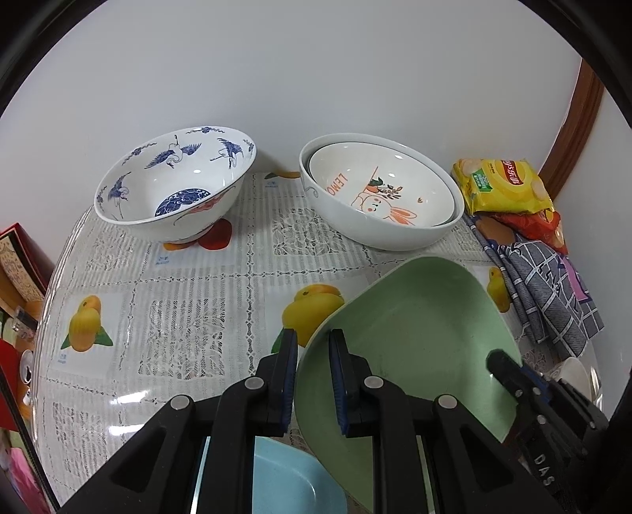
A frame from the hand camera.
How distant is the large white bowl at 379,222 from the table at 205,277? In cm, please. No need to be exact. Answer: 17 cm
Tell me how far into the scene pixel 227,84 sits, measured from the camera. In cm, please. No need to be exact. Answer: 22 cm
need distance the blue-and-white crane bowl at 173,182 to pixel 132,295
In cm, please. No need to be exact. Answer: 16 cm
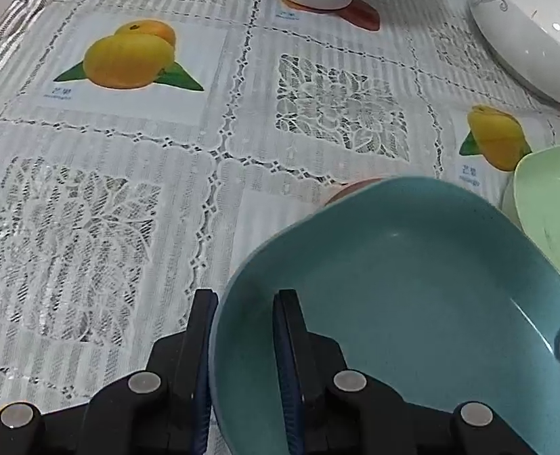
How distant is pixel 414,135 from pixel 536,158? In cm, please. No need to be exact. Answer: 9 cm
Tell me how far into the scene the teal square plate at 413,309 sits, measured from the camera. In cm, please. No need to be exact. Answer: 16 cm
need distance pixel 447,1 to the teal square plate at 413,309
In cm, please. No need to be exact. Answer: 36 cm
